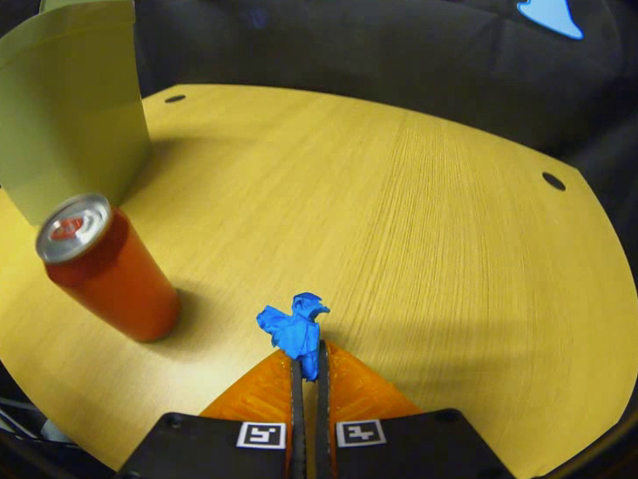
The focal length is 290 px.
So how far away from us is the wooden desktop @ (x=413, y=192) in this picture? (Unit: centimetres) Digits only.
32.1
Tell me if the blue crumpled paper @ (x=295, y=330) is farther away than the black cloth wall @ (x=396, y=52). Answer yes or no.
no
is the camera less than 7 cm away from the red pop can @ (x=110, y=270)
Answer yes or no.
no
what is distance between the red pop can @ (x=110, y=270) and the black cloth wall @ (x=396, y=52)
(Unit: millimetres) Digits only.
643
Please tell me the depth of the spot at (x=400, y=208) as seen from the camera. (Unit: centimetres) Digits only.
29.8
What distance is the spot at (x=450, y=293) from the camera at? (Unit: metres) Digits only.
0.222
